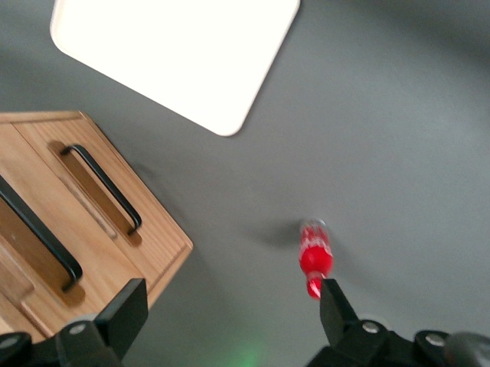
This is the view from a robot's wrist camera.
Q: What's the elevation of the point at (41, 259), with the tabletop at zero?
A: 11.0 inches
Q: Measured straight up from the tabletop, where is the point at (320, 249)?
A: 4.5 inches
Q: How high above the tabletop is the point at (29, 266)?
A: 11.6 inches
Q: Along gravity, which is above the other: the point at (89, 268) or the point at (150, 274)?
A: the point at (89, 268)
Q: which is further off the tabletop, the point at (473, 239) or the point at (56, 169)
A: the point at (56, 169)
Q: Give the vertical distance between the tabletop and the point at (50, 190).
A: 7.7 inches
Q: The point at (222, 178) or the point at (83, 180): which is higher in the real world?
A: the point at (83, 180)
